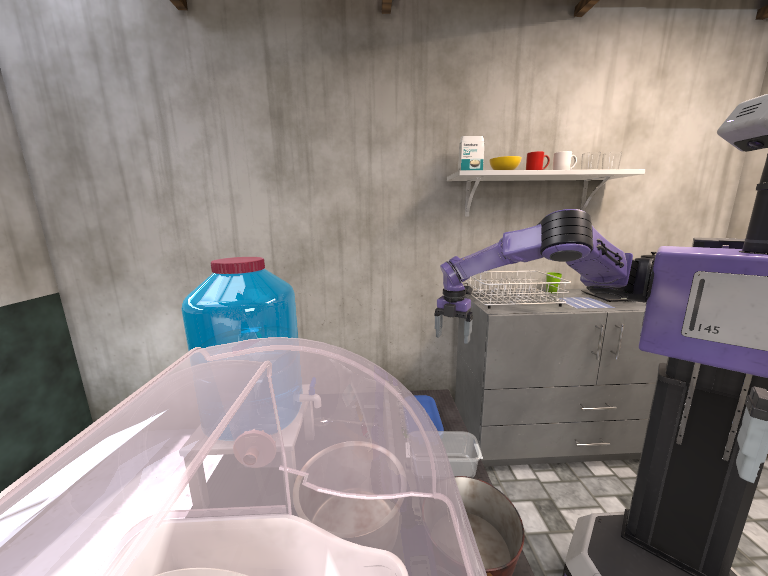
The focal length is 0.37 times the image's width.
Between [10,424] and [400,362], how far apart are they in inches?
76.24

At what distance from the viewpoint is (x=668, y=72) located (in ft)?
5.242

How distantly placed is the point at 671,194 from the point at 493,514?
6.822ft

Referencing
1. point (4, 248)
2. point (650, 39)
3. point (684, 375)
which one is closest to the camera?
point (684, 375)

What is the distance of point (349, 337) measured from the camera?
1.844 m

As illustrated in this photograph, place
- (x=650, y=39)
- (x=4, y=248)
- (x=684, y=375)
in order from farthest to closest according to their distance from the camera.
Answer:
(x=650, y=39)
(x=4, y=248)
(x=684, y=375)

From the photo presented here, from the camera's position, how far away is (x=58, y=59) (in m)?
1.456

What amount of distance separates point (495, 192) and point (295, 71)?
3.924 feet

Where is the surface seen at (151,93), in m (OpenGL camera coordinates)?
(-1.140, 0.954, -1.506)

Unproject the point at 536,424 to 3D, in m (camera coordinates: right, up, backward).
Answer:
(0.753, -0.674, -1.516)

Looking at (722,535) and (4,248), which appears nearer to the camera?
(722,535)

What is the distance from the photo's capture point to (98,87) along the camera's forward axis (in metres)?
1.490

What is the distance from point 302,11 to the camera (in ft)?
4.789

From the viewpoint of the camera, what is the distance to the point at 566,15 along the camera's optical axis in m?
1.517

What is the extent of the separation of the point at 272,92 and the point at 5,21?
47.94 inches

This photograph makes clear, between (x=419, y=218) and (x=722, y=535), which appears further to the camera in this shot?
(x=419, y=218)

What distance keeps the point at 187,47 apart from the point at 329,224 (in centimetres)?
105.0

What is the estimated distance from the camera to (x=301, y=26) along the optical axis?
1.473 m

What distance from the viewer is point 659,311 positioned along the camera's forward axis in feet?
2.325

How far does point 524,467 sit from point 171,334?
2088 millimetres

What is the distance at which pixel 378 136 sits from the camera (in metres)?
1.600

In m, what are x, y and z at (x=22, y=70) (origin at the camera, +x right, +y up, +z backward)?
(-1.717, 1.033, -1.459)

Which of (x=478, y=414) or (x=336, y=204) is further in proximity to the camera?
(x=336, y=204)
